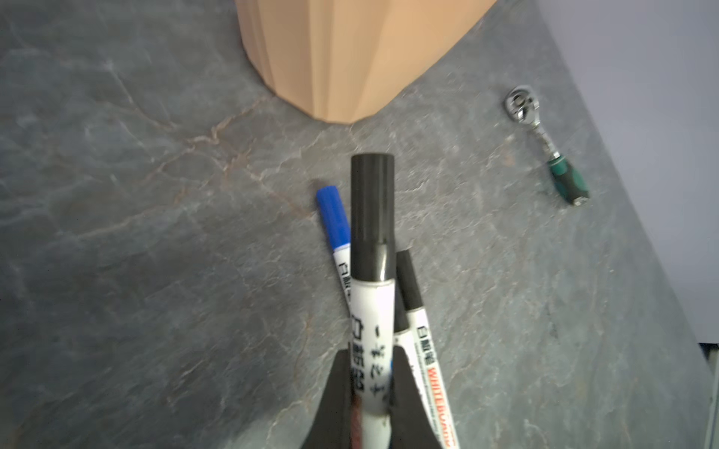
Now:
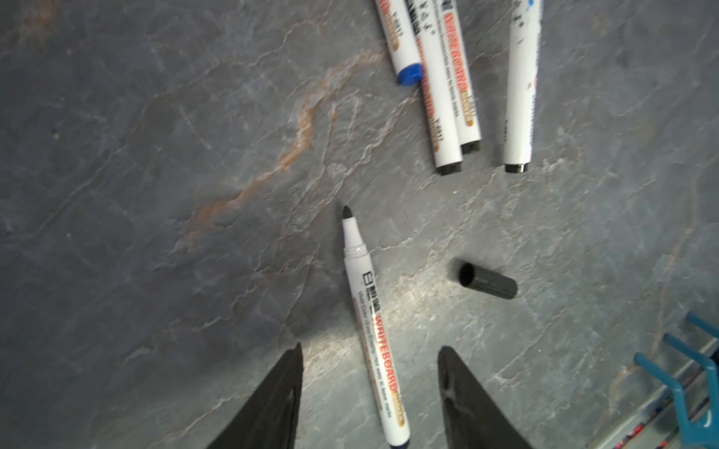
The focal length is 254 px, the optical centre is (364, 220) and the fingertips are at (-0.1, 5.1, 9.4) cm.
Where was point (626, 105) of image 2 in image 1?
[565, 372]
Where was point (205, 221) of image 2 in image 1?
out of view
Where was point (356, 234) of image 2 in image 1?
out of view
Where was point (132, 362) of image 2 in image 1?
out of view
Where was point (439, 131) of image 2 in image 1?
out of view
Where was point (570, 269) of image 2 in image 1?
out of view
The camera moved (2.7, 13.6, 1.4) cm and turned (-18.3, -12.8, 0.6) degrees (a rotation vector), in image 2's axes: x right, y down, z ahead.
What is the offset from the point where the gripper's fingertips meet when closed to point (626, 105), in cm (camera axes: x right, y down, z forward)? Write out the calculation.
Match in image 1: (565, 372)
Lens distortion: small, but non-square pixels can throw off triangulation
Depth ≈ 19.2 cm
Right of the camera ≈ 19.9 cm
Down from the camera ≈ -8.2 cm
Offset = (right, down, depth) − fingertips = (19.9, -8.2, 19.2) − (-0.1, 5.1, 9.4) = (20.0, -13.3, 9.8) cm
Between the fingers? no
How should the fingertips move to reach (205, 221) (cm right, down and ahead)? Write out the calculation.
Match in image 1: out of view, so can't triangulate
Depth ≈ 12.2 cm
Right of the camera = (x − centre x) × depth / focal length = (205 − 364) × 12.2 / 254 = -7.6 cm
Down from the camera = (y − centre y) × depth / focal length = (221 − 220) × 12.2 / 254 = 0.0 cm
Offset = (right, down, depth) − fingertips = (-7.6, 0.0, 12.2) − (-0.1, 5.1, 9.4) = (-7.5, -5.1, 2.8) cm
Between the fingers? no
